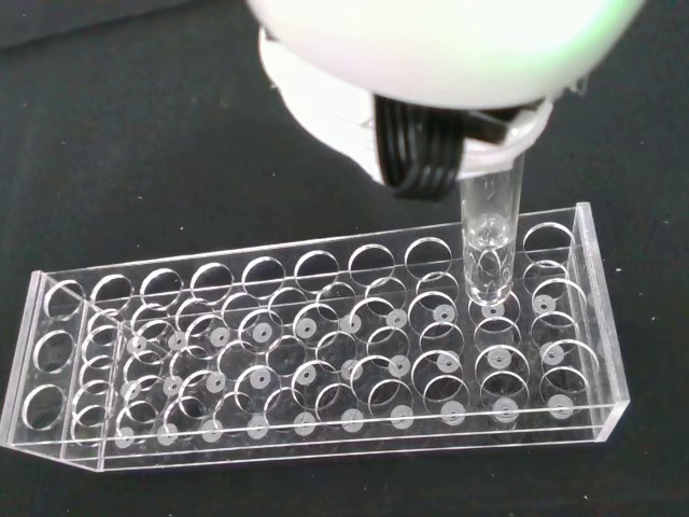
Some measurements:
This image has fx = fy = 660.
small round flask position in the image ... small round flask not found
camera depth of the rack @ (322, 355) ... 331 millimeters
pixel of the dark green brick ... not in view
